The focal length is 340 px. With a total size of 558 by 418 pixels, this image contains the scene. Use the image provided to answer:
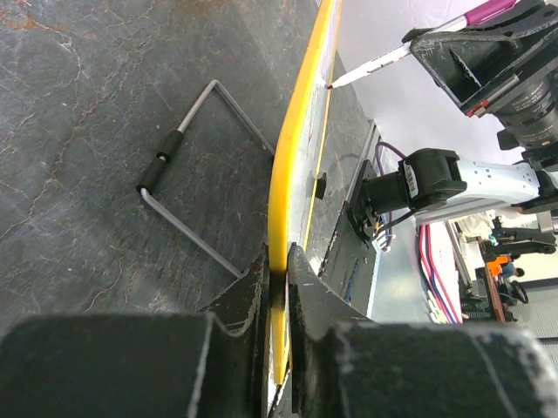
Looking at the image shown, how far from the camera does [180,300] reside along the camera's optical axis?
0.22 metres

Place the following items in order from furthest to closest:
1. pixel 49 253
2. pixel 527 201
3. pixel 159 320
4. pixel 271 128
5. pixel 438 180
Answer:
pixel 527 201
pixel 438 180
pixel 271 128
pixel 49 253
pixel 159 320

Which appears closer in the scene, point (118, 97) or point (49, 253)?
point (49, 253)

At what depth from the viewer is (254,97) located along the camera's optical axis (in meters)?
0.37

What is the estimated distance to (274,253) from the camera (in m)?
0.11

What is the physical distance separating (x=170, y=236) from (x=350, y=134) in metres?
0.48

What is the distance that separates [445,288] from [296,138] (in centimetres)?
95.5

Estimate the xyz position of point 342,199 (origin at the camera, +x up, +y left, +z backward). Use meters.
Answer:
(0.015, -0.086, -0.512)

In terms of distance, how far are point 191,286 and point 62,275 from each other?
0.08m

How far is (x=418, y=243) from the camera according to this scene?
884 millimetres

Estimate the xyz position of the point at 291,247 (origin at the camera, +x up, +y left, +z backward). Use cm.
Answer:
(-1.5, -0.3, -13.1)

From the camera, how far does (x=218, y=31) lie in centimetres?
34.4

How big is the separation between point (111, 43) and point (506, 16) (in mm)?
325

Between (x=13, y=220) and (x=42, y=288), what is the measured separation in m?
0.03

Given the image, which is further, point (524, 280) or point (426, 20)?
point (524, 280)

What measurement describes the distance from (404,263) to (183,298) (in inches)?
23.05

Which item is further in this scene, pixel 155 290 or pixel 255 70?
pixel 255 70

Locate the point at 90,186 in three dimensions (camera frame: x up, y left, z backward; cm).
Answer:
(1.3, 10.8, -18.9)

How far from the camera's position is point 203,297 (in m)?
0.24

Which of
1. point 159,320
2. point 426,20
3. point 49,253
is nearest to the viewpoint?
point 159,320

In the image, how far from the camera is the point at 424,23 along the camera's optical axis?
2.212ft

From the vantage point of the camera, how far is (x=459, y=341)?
3.3cm

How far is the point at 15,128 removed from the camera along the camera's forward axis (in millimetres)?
165
